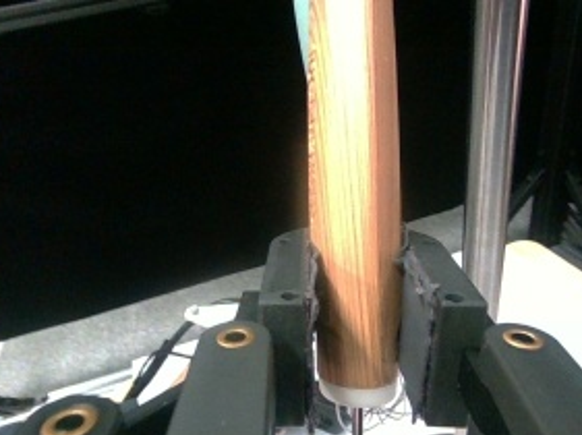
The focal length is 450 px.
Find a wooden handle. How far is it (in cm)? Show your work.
Location: (355, 228)
Endpoints: (309, 204), (398, 204)
Size in pixels = 398 - 309 = 89 px
Real size ≈ 2.0 cm
Depth = focal length · real size / size in pixels = 450 · 2.0 / 89 = 10.1 cm
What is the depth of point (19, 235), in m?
1.197
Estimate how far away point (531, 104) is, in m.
1.420
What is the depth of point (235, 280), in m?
1.542
